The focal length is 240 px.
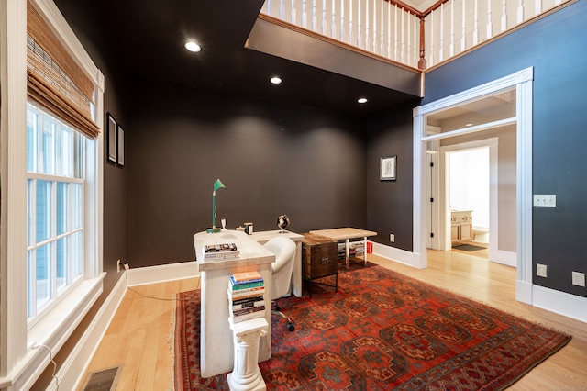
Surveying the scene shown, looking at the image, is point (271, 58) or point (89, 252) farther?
point (271, 58)

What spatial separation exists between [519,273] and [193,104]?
4.37 metres

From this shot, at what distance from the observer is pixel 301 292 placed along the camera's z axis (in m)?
2.68

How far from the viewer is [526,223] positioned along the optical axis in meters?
2.53

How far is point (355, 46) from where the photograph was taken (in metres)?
3.00

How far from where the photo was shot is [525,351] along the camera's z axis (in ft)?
5.70

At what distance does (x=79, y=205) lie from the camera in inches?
69.3

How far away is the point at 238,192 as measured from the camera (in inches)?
138

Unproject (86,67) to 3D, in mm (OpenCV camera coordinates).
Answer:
(-1428, -884, 1649)

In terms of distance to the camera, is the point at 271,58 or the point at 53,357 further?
the point at 271,58

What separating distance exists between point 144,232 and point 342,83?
124 inches

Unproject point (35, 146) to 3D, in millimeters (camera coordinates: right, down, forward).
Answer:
(-1343, -255, 1242)

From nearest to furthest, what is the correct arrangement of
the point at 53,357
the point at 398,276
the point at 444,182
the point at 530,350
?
the point at 53,357
the point at 530,350
the point at 398,276
the point at 444,182

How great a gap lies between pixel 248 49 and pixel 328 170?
7.83 ft

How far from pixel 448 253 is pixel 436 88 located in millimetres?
3025

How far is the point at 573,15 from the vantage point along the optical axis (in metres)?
2.24

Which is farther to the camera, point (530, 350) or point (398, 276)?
point (398, 276)

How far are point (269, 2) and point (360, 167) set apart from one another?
2979 mm

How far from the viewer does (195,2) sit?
69.9 inches

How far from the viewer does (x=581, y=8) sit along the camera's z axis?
2189mm

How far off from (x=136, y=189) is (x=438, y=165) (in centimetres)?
533

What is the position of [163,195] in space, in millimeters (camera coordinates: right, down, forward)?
(-1664, -6, 3062)

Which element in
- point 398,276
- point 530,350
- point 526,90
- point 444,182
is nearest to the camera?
point 530,350
